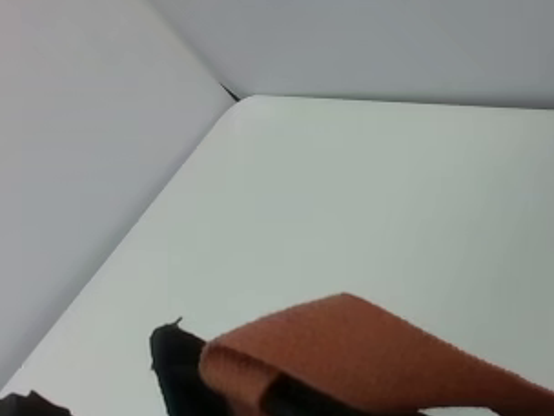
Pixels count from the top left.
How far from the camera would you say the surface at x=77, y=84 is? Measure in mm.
Close to 820 millimetres.
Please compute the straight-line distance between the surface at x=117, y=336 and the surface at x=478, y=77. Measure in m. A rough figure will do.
Somewhere around 0.30 metres.
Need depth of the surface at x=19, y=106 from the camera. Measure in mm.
798 millimetres from the camera.
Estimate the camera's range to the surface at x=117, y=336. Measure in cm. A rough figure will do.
Approximately 75 centimetres.
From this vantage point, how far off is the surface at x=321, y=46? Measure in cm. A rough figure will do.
Roughly 72 centimetres from the viewpoint.
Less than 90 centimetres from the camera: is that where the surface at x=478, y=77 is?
yes
